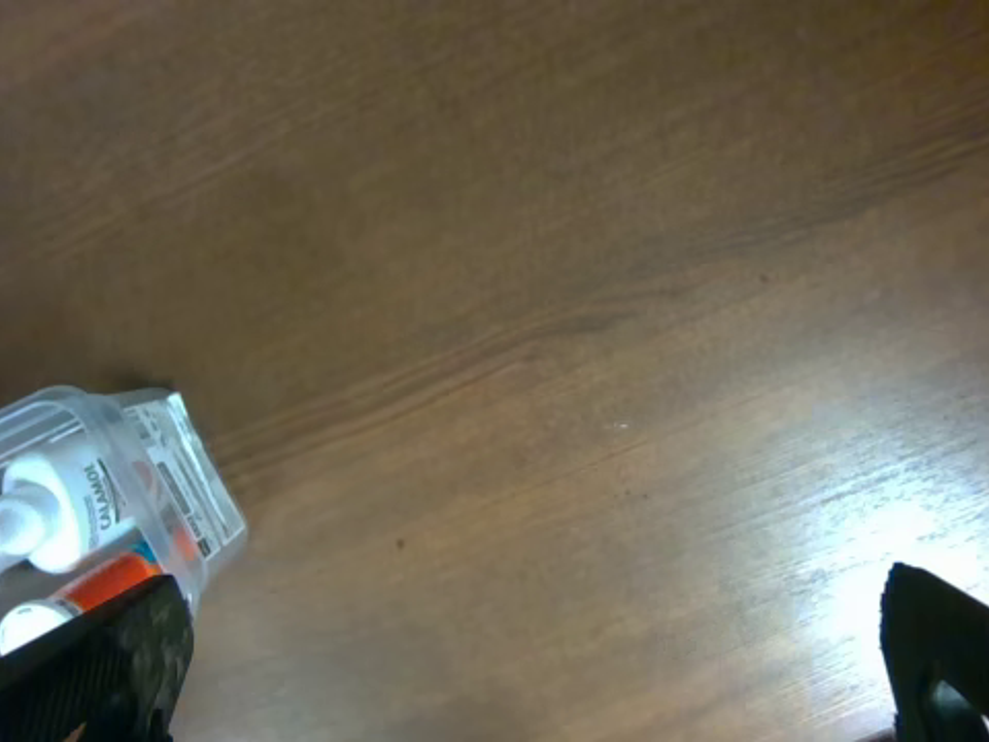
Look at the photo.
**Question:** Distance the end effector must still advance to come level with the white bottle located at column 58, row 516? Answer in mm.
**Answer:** Approximately 182 mm.

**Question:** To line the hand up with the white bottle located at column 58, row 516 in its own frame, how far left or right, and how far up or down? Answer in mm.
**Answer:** Left by 213 mm; down by 122 mm.

